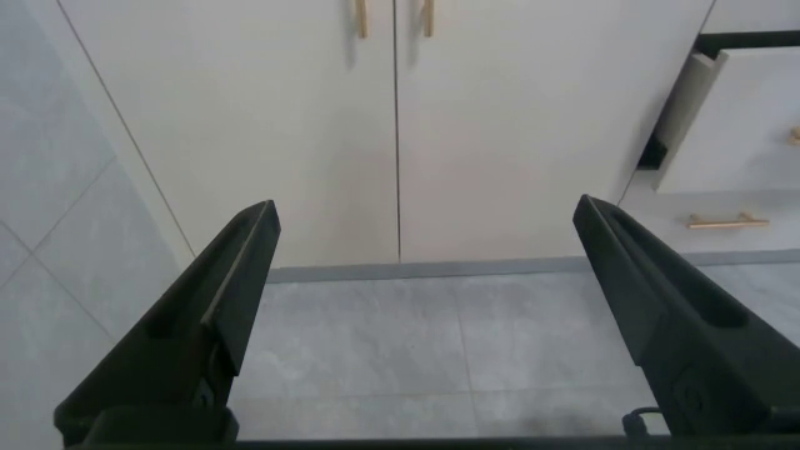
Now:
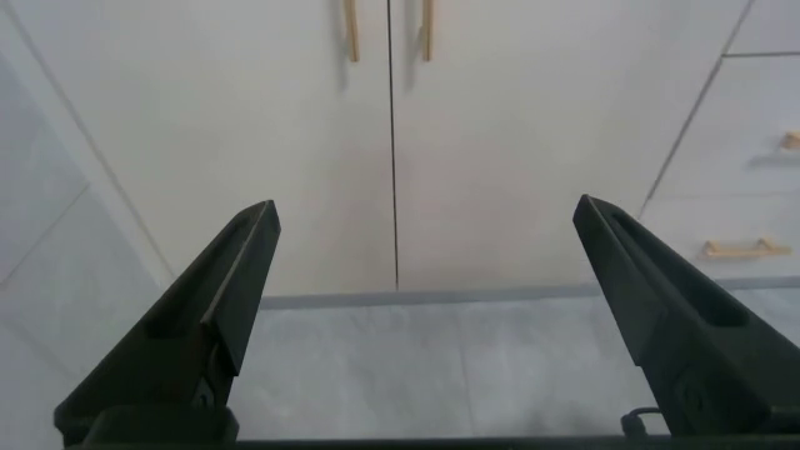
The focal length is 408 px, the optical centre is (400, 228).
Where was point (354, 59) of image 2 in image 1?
[362, 35]
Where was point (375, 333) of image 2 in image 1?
[378, 305]
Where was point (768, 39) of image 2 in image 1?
[738, 19]
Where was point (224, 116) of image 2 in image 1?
[242, 90]
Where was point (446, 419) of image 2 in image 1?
[446, 383]
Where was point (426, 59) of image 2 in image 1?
[428, 35]
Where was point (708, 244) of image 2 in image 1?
[692, 219]
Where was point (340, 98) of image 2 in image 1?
[348, 73]
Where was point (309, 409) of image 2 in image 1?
[316, 373]
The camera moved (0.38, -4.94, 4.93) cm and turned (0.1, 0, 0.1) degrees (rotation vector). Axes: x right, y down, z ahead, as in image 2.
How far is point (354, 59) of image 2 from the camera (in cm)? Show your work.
In image 1: (362, 35)
Lens distortion: small
With the camera's turn undone = (362, 35) rotated by (-0.1, 0, -0.1) degrees = (362, 36)
Parallax in y = 36 - 59 = -23 px
Pixels from centre = 36 - 228 = -192 px
Depth = (focal length · move down - pixels from centre · move ahead) / parallax = (408 · (-4.94) - (-192) · 4.93) / (-23) = (-2015.52 - (-946.56)) / (-23) = -1068.96 / (-23) = 46.5 cm
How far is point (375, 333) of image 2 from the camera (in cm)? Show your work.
In image 1: (378, 305)
Lens distortion: small
With the camera's turn undone = (378, 305) rotated by (-0.1, 0, -0.1) degrees = (378, 306)
Parallax in y = 306 - 333 = -27 px
Pixels from centre = 306 - 228 = 78 px
Depth = (focal length · move down - pixels from centre · move ahead) / parallax = (408 · (-4.94) - 78 · 4.93) / (-27) = (-2015.52 - 384.54) / (-27) = -2400.06 / (-27) = 88.9 cm
